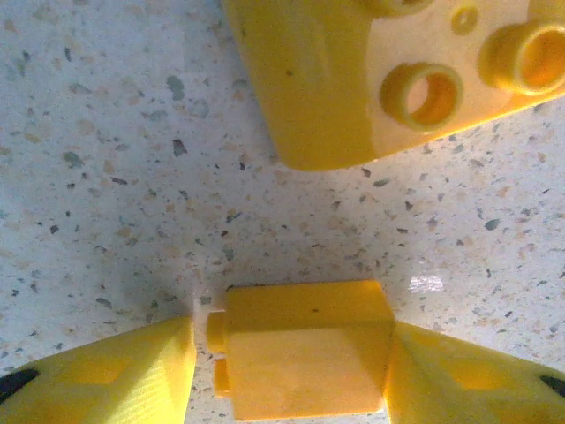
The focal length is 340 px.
how far away is the larger yellow lego located at column 397, row 79 from the small yellow lego located at column 305, row 349
a) 2.1 centimetres
b) 5.9 centimetres
c) 1.2 centimetres
d) 3.5 centimetres
Answer: b
Which is nearer in depth, the small yellow lego located at column 305, row 349 or the larger yellow lego located at column 397, row 79?
a) the larger yellow lego
b) the small yellow lego
Answer: a
Quick check: how far is the surface at column 192, row 202 from the surface at column 232, row 135?
a) 3.8 centimetres
b) 1.8 centimetres
Answer: b
